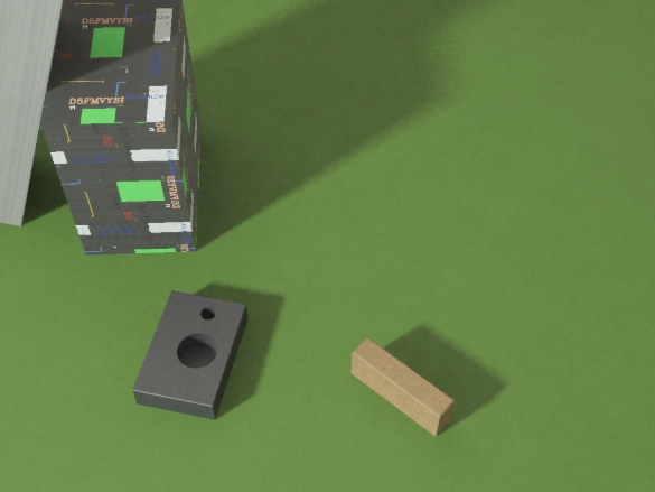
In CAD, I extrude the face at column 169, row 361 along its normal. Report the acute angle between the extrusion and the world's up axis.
Around 0 deg
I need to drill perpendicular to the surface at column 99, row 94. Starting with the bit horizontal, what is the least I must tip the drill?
Around 90 deg
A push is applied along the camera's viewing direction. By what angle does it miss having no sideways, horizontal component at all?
Around 37 deg
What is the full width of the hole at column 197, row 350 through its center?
Around 1 inch
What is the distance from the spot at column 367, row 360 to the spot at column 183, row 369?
Around 4 inches
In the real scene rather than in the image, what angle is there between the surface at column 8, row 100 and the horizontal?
Around 90 deg
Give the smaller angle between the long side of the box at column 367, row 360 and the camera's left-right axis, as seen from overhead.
Around 41 deg
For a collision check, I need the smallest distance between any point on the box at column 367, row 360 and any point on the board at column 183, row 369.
Around 3 inches
